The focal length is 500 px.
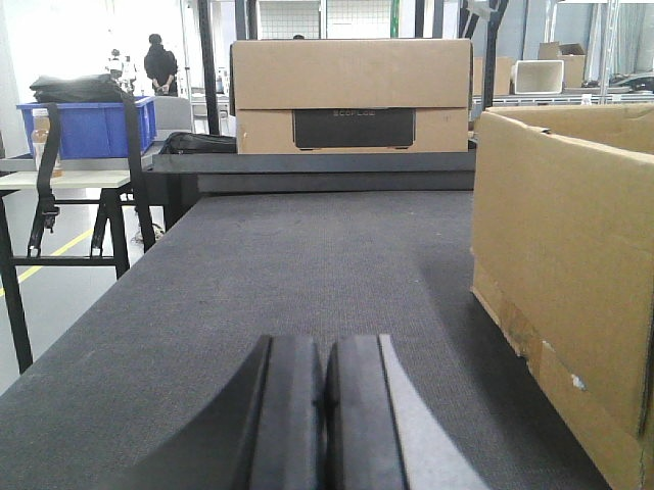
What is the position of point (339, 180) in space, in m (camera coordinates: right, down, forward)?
(0.049, -0.082, 1.002)

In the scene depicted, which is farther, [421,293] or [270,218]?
[270,218]

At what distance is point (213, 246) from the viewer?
0.72 metres

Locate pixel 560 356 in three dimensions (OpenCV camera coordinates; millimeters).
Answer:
(162, 90, 336)

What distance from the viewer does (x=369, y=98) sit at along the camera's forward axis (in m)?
1.04

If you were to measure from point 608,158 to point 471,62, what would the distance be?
847mm

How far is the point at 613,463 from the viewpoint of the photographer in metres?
0.28

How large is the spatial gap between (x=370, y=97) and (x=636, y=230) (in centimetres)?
83.7

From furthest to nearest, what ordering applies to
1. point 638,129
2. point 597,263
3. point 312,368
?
point 638,129 > point 597,263 > point 312,368

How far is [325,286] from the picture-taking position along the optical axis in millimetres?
573

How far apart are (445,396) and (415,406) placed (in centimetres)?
32.2

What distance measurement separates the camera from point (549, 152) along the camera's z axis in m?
0.34

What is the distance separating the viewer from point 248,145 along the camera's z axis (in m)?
1.07

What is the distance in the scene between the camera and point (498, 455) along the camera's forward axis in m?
0.32

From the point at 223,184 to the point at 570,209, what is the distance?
0.78m

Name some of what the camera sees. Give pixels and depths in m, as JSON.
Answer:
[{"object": "carton", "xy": [561, 276], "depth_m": 0.325}, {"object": "blue bin", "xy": [88, 125], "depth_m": 1.335}]

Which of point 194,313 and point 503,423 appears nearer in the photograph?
point 503,423

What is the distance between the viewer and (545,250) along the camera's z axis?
1.140 ft
